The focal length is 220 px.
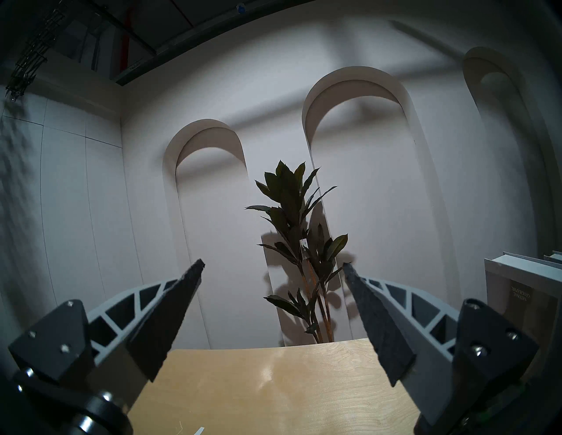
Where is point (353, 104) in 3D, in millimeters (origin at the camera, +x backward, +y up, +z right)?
(-1622, 895, 628)

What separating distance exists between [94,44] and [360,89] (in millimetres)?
4173

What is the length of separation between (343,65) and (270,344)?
230.3cm

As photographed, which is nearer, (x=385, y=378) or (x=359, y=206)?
(x=385, y=378)

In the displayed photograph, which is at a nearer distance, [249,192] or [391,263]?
[391,263]

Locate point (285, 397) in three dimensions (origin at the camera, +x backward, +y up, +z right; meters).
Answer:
(-0.437, -0.416, 0.024)

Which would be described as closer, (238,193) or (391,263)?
(391,263)

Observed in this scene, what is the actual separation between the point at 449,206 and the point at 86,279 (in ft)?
8.48

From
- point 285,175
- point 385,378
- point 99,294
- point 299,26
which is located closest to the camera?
point 385,378

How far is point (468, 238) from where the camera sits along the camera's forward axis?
48.54 inches

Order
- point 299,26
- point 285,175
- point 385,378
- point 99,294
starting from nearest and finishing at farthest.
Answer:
point 385,378 → point 285,175 → point 99,294 → point 299,26

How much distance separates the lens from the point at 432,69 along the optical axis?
129.0 centimetres

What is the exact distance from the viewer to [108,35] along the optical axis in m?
2.53

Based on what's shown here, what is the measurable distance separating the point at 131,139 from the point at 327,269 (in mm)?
2144

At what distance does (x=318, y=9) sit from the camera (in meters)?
1.51

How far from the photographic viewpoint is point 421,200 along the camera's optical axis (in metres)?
1.49

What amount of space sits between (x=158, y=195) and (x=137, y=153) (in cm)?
51.2

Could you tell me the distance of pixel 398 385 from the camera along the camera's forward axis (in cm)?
37.5

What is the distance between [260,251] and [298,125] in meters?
1.03

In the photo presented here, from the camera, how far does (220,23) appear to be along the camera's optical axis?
170.3 centimetres

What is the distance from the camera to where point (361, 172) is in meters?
1.60

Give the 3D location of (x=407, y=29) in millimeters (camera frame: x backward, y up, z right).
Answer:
(-1327, 1478, 1043)

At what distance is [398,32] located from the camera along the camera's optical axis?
1.35 metres
